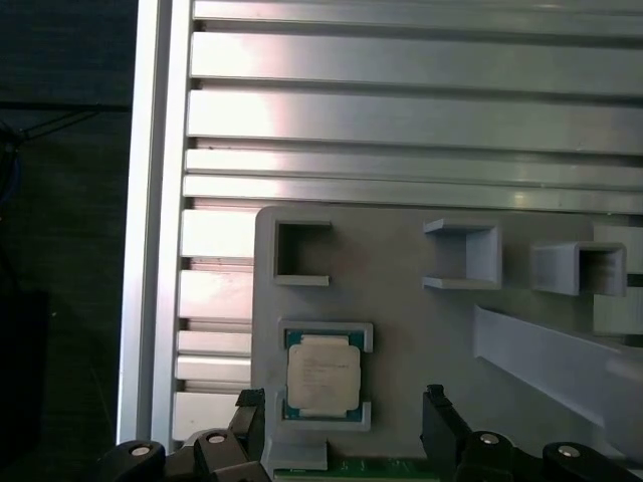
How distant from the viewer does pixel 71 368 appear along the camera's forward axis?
1110 millimetres

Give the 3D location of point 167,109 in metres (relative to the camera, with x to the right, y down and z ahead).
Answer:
(-0.102, -0.091, 0.265)

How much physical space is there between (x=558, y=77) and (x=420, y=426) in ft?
0.810

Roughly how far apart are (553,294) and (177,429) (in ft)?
0.849

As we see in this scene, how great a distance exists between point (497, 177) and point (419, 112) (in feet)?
0.221

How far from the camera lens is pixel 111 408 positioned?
1.105 m

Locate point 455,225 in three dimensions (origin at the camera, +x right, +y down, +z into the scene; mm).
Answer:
(75, -11, 219)

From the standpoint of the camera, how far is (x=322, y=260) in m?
0.255

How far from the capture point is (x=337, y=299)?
254 millimetres

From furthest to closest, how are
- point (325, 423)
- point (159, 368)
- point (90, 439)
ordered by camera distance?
point (90, 439), point (159, 368), point (325, 423)

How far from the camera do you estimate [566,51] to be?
0.869 feet

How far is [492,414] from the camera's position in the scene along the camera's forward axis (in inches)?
9.91

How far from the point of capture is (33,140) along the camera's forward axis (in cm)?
114.0

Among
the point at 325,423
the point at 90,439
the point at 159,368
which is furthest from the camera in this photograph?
the point at 90,439

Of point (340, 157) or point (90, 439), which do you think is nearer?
point (340, 157)

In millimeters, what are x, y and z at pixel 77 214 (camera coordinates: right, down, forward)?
(-692, -88, 1133)

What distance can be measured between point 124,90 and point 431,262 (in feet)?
3.876

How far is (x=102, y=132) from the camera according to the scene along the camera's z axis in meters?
1.141

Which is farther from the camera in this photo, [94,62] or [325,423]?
[94,62]

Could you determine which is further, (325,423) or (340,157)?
(340,157)

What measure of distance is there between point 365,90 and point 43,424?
4.292ft

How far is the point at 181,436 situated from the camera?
258 millimetres

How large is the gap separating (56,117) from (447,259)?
1.169 meters
